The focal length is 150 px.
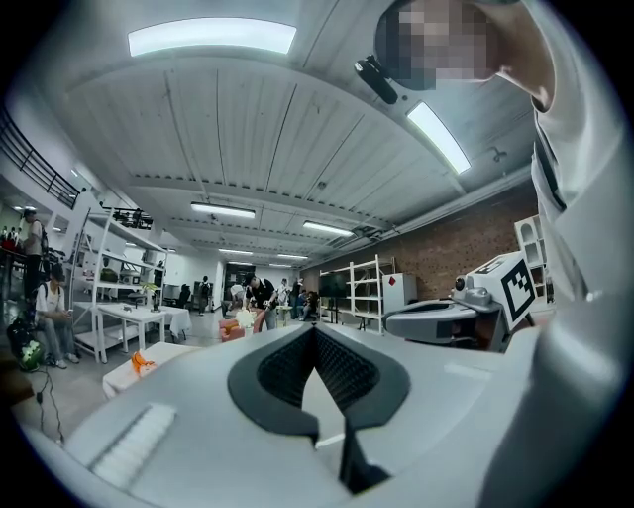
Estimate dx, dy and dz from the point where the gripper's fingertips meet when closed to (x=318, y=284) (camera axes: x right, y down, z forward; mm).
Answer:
(181, 1159, 5264)

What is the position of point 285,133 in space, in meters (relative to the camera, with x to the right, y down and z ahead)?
(-0.332, -1.424, 1.521)

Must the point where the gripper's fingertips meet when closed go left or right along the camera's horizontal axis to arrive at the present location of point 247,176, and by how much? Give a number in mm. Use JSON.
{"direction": "left", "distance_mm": 1100}

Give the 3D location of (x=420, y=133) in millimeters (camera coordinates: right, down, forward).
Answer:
(1243, -1366, 1242)

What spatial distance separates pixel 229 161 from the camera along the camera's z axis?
73.11 inches

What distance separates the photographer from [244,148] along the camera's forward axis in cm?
167.5

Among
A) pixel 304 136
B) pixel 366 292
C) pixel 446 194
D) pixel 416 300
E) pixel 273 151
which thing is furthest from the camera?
pixel 366 292

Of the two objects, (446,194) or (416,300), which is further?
(416,300)

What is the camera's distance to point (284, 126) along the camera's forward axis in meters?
1.425

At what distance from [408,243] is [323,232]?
2.460 meters

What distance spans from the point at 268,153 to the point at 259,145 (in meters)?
0.180

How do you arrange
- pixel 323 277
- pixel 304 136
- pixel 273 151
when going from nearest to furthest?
pixel 304 136, pixel 273 151, pixel 323 277

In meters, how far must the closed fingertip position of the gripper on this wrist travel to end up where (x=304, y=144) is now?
2.129

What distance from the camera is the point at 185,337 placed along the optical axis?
96.44 inches

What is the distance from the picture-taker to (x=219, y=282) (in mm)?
5436

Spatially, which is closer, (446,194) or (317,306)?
(446,194)

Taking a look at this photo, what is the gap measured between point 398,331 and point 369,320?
4.418 m

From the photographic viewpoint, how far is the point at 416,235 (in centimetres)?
318.8

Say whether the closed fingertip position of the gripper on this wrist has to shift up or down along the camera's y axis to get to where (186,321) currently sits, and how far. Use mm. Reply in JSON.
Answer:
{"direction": "down", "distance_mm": 1402}

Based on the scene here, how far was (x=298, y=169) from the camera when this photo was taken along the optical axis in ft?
6.951

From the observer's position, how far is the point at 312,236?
5.042 m

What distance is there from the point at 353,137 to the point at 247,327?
86.81 inches

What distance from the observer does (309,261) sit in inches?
235.41

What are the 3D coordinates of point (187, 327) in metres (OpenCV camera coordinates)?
(-2.583, 1.584, 2.339)

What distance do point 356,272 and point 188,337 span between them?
5.006m

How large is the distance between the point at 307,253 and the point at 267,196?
3.440 meters

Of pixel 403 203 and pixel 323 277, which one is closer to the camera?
pixel 403 203
